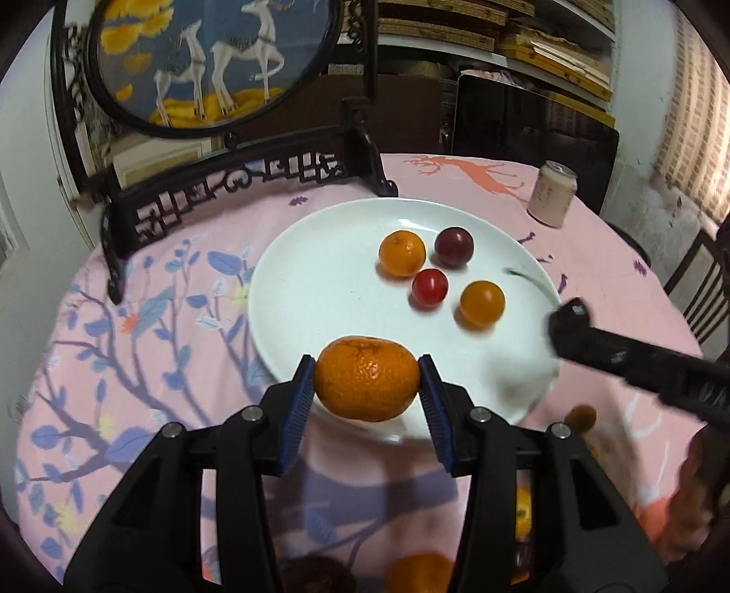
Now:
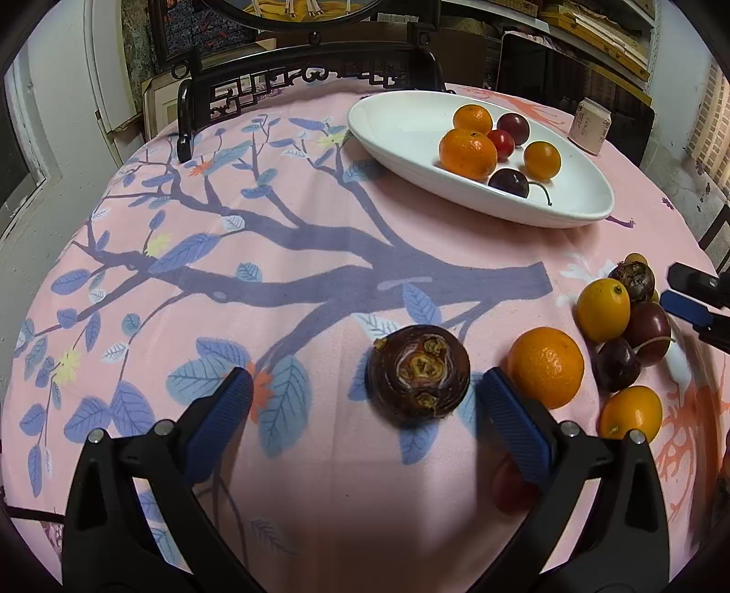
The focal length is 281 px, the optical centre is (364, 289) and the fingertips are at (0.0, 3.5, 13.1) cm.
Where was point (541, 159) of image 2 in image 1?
[481, 307]
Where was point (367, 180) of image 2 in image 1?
[268, 385]
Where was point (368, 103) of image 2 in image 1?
[279, 246]
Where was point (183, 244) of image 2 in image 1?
[125, 435]
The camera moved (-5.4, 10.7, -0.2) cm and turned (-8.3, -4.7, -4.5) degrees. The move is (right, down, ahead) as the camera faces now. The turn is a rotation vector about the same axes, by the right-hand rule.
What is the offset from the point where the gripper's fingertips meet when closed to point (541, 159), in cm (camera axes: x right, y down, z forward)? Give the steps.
Match in image 1: (481, 307)
Lens distortion: too large to triangulate
Estimated depth ≈ 19.0 cm
Right of the camera ≈ 15.4 cm
Down from the camera ≈ -11.3 cm
Offset = (right, down, depth) - fingertips = (15.4, -11.3, 19.0) - (0.0, 3.5, 13.1) = (15.4, -14.8, 5.9) cm
Between the fingers? no
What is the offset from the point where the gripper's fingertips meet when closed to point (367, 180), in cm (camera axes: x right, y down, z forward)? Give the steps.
Match in image 1: (268, 385)
Lens distortion: small
With the camera's turn undone = (268, 385) rotated by (8.3, 4.7, 4.5) degrees = (291, 333)
Disparity in y = 333 - 180 = 153 px
Pixels from centre = 333 - 289 = 44 px
Depth = (focal length * move down - pixels from centre * move ahead) / disparity = (281 * 10.7 - 44 * (-0.2)) / 153 = (3006.7 - (-8.8)) / 153 = 3015.5 / 153 = 19.7 cm
Right of the camera ≈ 0.2 cm
Down from the camera ≈ -8.0 cm
Offset = (right, down, depth) - fingertips = (0.2, -8.0, 19.7) - (0.0, 3.5, 13.1) = (0.2, -11.5, 6.6) cm
Between the fingers? no
